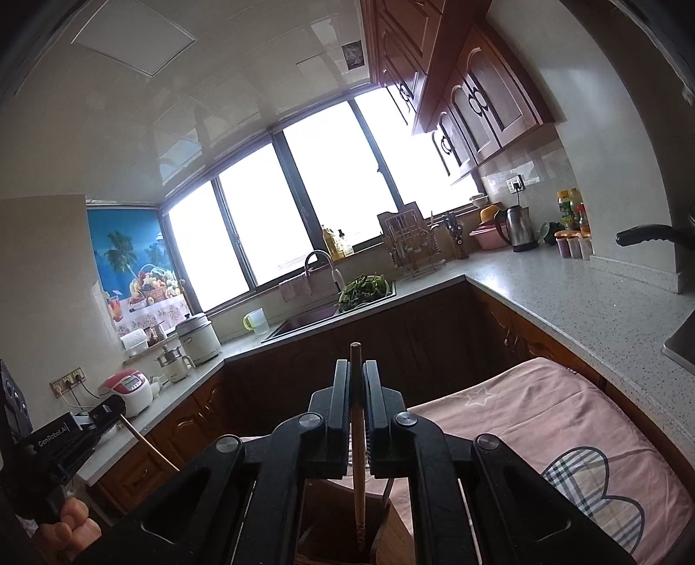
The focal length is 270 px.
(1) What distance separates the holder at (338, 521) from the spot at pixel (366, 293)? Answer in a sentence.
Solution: The direct distance between the holder at (338, 521) and the spot at pixel (366, 293) works out to 4.2 feet.
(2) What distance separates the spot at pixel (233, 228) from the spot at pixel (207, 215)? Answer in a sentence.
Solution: The direct distance between the spot at pixel (233, 228) and the spot at pixel (207, 215) works out to 1.0 feet.
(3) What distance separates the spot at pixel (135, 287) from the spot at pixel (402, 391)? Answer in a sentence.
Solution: The direct distance between the spot at pixel (135, 287) and the spot at pixel (402, 391) works out to 6.7 feet.
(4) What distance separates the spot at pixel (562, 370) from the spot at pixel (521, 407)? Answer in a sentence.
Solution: The direct distance between the spot at pixel (562, 370) and the spot at pixel (521, 407) works out to 0.4 feet.
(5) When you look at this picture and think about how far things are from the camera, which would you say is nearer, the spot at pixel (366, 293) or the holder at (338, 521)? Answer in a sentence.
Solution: Of the spot at pixel (366, 293) and the holder at (338, 521), the camera is closer to the holder at (338, 521).
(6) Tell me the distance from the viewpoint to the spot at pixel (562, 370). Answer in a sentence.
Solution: The distance from the camera to the spot at pixel (562, 370) is 1.2 feet.
